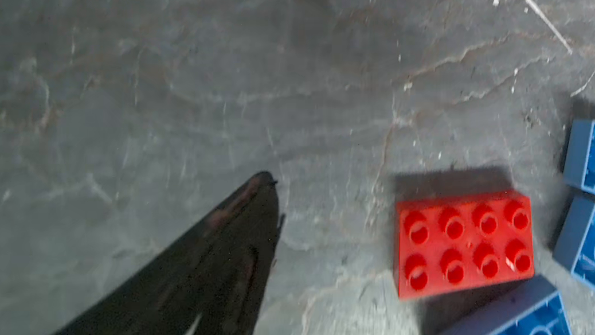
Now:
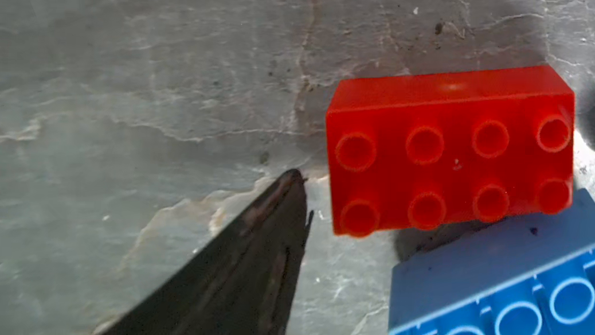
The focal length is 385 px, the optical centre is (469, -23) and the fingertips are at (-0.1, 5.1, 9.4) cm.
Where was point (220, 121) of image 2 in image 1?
[322, 233]
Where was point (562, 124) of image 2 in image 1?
[524, 215]
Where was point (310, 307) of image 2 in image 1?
out of view
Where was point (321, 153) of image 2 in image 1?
[379, 254]
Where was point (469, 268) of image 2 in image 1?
[476, 327]
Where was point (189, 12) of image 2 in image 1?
[315, 159]
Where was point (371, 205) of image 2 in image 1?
[425, 271]
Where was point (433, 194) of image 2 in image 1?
[458, 262]
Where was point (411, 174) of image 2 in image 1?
[447, 249]
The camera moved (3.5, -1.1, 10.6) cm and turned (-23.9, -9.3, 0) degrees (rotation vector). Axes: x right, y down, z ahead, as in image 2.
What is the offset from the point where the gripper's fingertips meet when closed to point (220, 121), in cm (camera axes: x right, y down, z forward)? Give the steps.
Match in image 1: (322, 233)
Lens distortion: small
With the camera's turn undone = (322, 233) rotated by (23.9, 9.3, 0) degrees = (407, 37)
Parallax in x = 407 - 220 = 187 px
Pixels from centre = 407 - 469 = -62 px
Depth = (focal length · move right - pixels from centre · move ahead) / parallax = (385 · 3.5 - (-62) · 10.6) / 187 = (1347.5 - (-657.2)) / 187 = 2004.7 / 187 = 10.7 cm
Right of the camera ≈ -6.9 cm
Down from the camera ≈ 3.8 cm
Offset = (right, down, depth) - fingertips = (-6.9, 3.8, 10.7) - (-0.1, 5.1, 9.4) = (-6.8, -1.3, 1.3) cm
Between the fingers? no
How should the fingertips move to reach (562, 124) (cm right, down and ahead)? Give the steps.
Match in image 1: (524, 215)
Lens distortion: small, but non-square pixels can throw off triangulation
Depth by eye ≈ 9.9 cm
Right of the camera ≈ 2.4 cm
Down from the camera ≈ 3.5 cm
Offset = (right, down, depth) - fingertips = (2.4, 3.5, 9.9) - (-0.1, 5.1, 9.4) = (2.5, -1.6, 0.5) cm
Between the fingers? maybe
